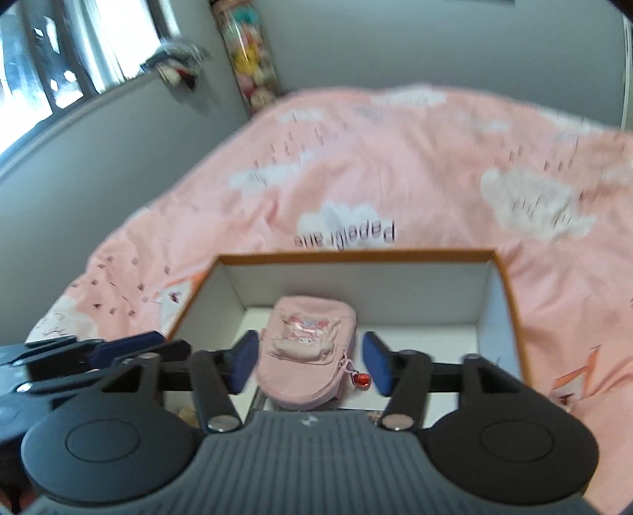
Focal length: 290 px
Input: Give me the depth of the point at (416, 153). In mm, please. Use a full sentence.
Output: Along the camera's viewing axis, the point at (416, 153) is 405 millimetres out.
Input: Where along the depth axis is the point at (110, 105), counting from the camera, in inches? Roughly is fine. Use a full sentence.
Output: Measured from the camera, the point at (110, 105) is 41 inches away.
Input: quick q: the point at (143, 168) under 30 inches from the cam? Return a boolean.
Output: false
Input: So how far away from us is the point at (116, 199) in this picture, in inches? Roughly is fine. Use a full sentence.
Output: The depth of the point at (116, 199) is 47 inches.
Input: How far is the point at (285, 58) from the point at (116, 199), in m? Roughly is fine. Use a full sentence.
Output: Measured in 3D, the distance from the point at (285, 58) to the point at (116, 199) is 1.37 metres.
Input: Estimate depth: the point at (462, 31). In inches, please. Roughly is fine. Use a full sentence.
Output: The distance between the lens and the point at (462, 31) is 43 inches.
